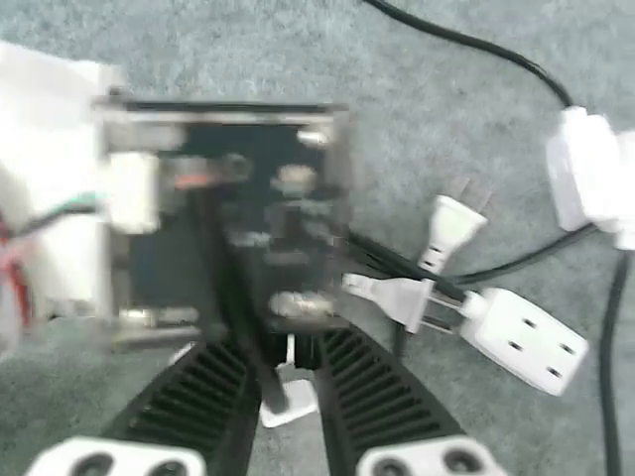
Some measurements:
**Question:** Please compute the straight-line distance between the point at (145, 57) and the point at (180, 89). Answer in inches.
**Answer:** ~0.9 in

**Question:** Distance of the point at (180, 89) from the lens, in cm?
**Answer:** ~21.5 cm

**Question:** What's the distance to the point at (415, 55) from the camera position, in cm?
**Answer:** ~22.7 cm

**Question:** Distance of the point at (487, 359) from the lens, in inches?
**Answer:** ~8.5 in

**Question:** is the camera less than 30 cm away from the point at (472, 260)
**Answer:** yes

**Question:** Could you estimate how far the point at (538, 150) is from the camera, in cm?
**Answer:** ~22.8 cm

